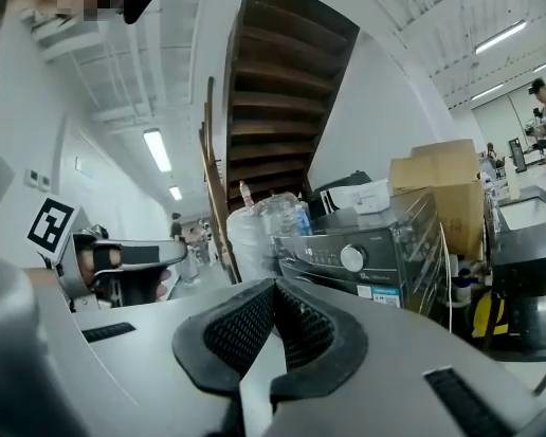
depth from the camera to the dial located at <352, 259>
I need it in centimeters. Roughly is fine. Depth: 36 cm.
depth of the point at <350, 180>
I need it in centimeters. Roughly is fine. Depth: 132 cm.
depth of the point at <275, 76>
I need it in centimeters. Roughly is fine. Depth: 105 cm.
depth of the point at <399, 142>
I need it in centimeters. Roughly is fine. Depth: 116 cm.
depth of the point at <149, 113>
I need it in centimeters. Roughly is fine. Depth: 118 cm.
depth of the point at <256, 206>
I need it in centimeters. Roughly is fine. Depth: 112 cm.
